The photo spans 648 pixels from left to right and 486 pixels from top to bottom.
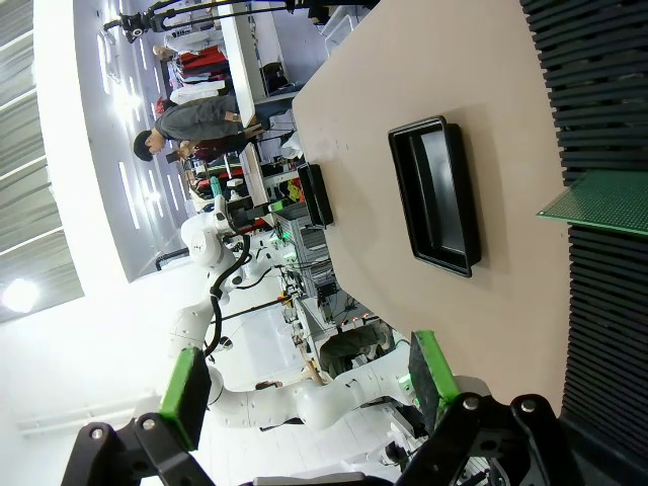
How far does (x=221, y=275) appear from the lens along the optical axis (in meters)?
1.08

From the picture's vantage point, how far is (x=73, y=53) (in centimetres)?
304.0

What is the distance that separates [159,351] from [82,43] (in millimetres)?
3909

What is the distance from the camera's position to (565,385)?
0.961ft

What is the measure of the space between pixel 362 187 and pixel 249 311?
239.4 centimetres

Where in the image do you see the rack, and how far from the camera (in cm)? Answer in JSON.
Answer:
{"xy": [597, 101], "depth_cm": 19.1}

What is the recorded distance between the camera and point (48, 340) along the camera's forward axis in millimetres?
3527

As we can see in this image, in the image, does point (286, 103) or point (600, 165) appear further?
point (286, 103)

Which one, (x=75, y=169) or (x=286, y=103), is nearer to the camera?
(x=286, y=103)

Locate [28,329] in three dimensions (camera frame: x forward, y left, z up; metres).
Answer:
(3.417, 3.682, -0.974)

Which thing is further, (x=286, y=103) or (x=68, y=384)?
(x=68, y=384)

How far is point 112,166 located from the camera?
398.9cm

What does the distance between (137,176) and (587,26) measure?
566.3 cm

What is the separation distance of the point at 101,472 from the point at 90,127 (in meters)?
4.50

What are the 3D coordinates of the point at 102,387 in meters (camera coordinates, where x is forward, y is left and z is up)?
(3.817, 2.812, -1.719)

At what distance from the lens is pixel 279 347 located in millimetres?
3011

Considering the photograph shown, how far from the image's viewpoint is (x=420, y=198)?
19.99 inches

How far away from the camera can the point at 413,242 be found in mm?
526
